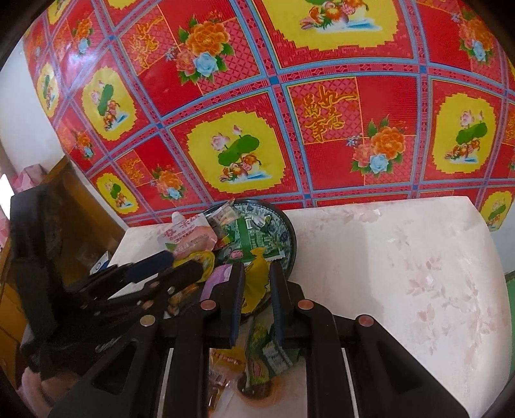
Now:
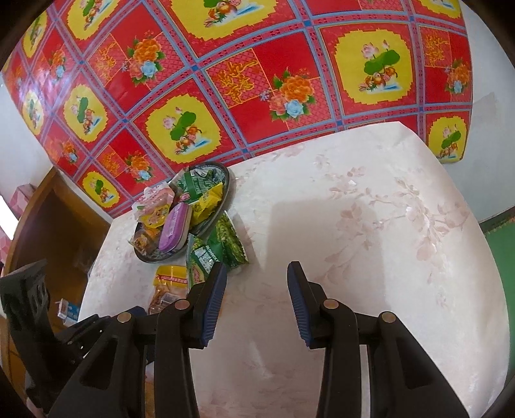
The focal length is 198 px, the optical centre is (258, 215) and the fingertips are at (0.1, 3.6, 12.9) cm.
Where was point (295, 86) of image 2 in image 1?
[389, 139]
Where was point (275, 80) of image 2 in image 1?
[370, 126]
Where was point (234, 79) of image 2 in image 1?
[322, 111]
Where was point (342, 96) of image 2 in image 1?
[428, 160]
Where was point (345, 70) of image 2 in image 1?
[440, 134]
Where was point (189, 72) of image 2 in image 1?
[264, 84]
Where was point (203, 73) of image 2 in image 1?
[284, 91]
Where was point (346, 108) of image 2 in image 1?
[426, 173]
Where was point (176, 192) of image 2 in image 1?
[219, 234]
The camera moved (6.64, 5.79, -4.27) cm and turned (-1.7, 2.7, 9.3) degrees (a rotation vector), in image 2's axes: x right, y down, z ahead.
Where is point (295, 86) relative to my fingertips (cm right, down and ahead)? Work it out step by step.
In image 1: (389, 139)
Lens distortion: too large to triangulate
Estimated depth ≈ 20.8 cm
Right of the camera ≈ 4.7 cm
Down from the camera ≈ -16.3 cm
From the fingertips = (right, down, depth) - fingertips = (4.7, -16.3, 20.8) - (0.1, 3.6, 12.9) = (4.6, -19.9, 7.9) cm
Is that point where the fingertips would close? no
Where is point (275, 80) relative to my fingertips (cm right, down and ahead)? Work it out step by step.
In image 1: (370, 126)
Lens distortion: too large to triangulate
Estimated depth ≈ 20.4 cm
Right of the camera ≈ 2.2 cm
Down from the camera ≈ -16.8 cm
From the fingertips = (right, down, depth) - fingertips = (2.2, -16.8, 20.4) - (0.1, 3.6, 12.9) = (2.1, -20.4, 7.5) cm
Is that point where the fingertips would close? no
